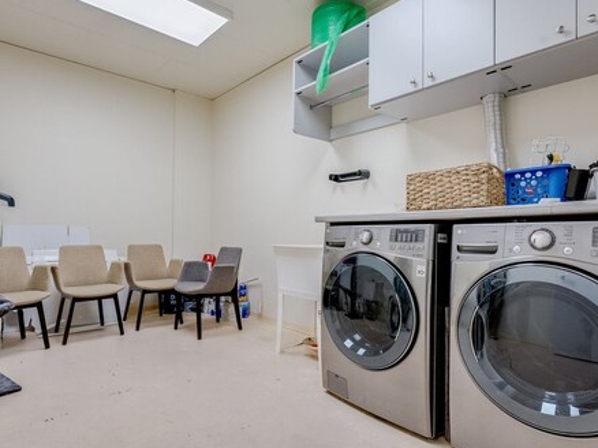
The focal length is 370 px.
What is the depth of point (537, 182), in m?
1.756
